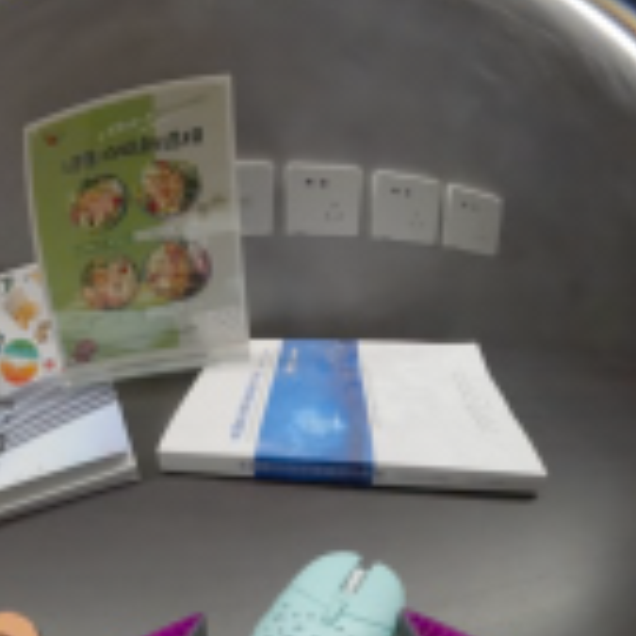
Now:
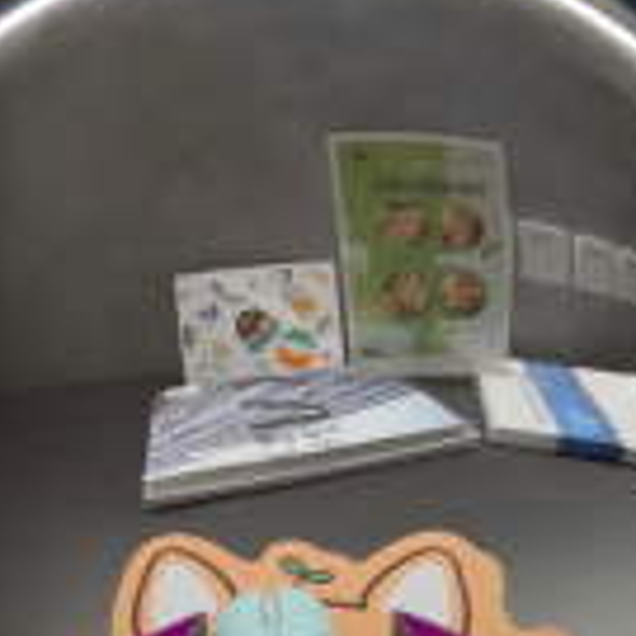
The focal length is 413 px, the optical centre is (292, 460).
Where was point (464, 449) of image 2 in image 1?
[125, 482]
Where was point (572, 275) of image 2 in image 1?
[366, 222]
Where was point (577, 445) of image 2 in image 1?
[285, 466]
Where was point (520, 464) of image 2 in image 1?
[188, 502]
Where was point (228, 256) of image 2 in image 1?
out of view
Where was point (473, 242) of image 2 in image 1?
[186, 204]
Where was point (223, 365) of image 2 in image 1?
out of view
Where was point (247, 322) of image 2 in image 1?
out of view
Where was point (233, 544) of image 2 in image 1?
out of view
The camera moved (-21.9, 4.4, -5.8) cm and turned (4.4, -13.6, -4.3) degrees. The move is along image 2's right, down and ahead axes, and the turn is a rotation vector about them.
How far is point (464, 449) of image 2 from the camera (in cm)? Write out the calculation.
Match in image 1: (125, 482)
Lens distortion: too large to triangulate
Estimated depth ≈ 36.7 cm
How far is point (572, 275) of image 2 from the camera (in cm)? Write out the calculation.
Match in image 1: (366, 222)
Lens distortion: too large to triangulate
Estimated depth ≈ 47.2 cm
